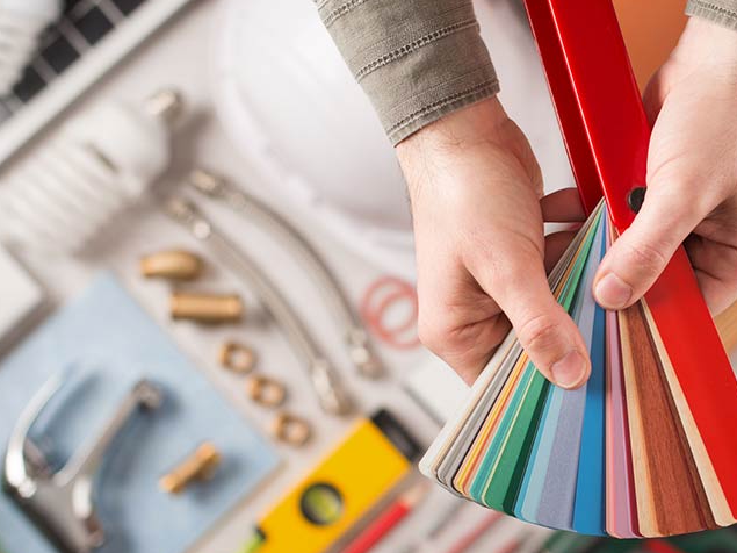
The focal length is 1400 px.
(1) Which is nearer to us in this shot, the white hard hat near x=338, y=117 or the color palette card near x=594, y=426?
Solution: the color palette card
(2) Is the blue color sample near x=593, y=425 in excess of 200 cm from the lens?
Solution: no
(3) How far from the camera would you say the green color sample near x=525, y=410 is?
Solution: approximately 71.6 cm
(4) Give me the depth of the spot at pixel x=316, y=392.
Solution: approximately 109.6 cm
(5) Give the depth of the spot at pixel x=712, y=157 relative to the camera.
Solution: approximately 68.7 cm
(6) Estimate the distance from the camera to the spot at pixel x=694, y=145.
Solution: approximately 68.4 cm
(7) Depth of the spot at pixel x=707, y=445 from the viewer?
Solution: approximately 70.7 cm
